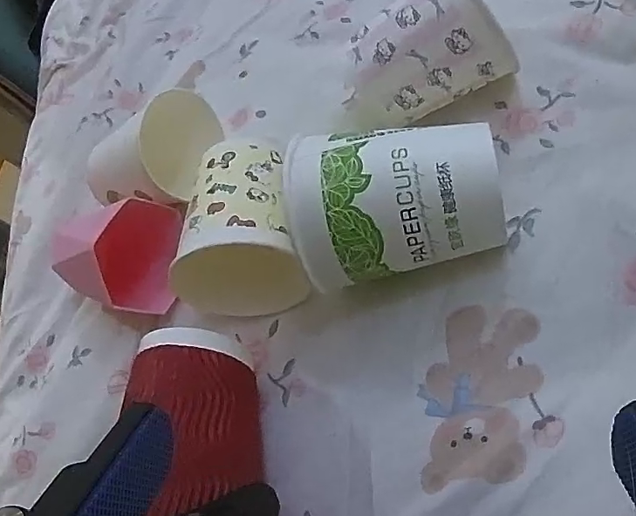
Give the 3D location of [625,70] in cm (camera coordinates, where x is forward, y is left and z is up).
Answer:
(21.9, -14.7, 9.3)

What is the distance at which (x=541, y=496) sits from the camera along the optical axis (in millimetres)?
172

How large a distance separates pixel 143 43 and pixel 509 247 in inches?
15.15

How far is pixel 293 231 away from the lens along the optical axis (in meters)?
0.210

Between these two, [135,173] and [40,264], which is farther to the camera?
[40,264]

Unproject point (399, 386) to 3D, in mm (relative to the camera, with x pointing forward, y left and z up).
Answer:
(225, -34, -55)

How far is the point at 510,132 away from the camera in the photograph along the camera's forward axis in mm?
243

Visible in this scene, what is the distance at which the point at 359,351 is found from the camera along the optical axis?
243 millimetres

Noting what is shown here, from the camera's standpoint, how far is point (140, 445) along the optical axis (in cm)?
10.3

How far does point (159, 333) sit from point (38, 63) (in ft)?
1.760

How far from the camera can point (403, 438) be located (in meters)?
0.213

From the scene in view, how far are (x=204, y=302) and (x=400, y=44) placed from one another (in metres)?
0.155

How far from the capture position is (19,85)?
568mm

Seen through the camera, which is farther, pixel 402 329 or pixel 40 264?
pixel 40 264

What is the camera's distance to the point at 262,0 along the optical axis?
0.395 metres

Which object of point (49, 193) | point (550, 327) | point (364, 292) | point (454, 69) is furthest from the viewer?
point (49, 193)

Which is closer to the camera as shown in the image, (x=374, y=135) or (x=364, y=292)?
(x=374, y=135)

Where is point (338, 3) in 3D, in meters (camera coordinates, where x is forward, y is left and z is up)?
(0.348, -0.011, 0.178)

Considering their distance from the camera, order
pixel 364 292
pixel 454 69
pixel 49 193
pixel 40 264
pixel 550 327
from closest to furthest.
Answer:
1. pixel 550 327
2. pixel 454 69
3. pixel 364 292
4. pixel 40 264
5. pixel 49 193

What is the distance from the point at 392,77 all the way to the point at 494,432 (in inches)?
6.30

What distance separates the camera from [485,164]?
192 mm

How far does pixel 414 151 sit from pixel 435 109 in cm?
6.1

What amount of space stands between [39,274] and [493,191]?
1.148 ft
